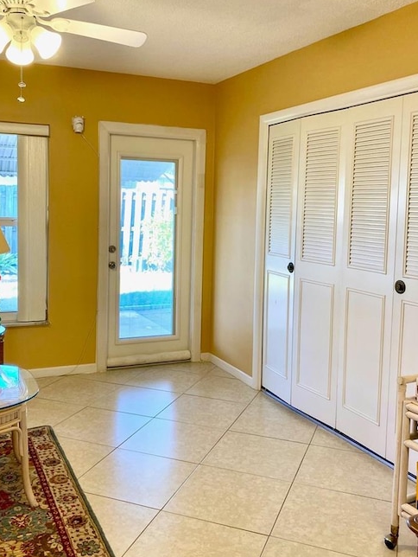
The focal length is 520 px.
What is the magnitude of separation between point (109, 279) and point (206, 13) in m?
2.27

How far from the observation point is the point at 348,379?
315 cm

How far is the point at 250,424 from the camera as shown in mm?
3415

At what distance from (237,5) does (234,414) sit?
99.2 inches

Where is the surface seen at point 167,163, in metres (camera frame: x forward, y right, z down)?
(4.42, -0.36, -1.00)

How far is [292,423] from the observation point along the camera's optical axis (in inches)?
136

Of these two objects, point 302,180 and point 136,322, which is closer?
point 302,180

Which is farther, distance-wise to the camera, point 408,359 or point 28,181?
point 28,181

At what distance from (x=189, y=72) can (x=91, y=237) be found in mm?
1540

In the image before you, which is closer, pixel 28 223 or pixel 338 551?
pixel 338 551

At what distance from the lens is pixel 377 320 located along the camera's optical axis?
2909 millimetres

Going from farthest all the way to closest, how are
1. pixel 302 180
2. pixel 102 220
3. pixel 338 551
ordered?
1. pixel 102 220
2. pixel 302 180
3. pixel 338 551

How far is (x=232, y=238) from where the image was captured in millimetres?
4335

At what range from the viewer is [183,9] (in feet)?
8.92

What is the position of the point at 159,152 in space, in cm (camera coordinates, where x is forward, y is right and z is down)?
(435, -42, -107)

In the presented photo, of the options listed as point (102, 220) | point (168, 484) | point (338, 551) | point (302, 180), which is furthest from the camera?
point (102, 220)

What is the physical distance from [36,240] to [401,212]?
266cm

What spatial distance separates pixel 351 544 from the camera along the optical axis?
2.23 meters

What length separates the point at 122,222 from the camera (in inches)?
170

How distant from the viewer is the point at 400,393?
7.19ft

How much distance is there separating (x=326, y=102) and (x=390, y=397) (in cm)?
177

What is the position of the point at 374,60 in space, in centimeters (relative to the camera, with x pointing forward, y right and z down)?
(283, 91, -120)

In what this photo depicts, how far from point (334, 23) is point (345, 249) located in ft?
4.25
